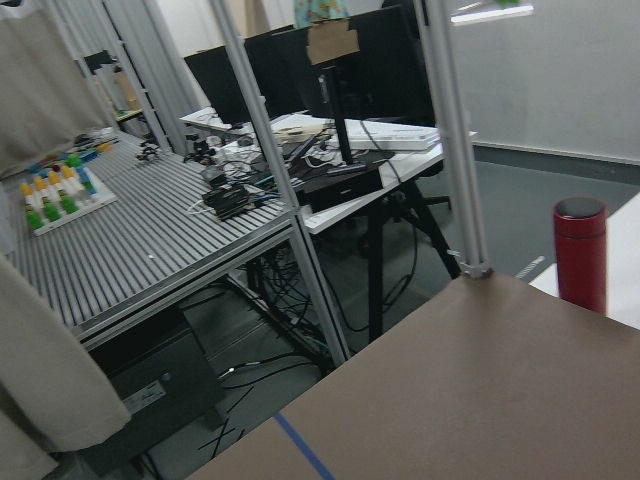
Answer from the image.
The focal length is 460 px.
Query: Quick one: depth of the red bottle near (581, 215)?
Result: 588 millimeters.
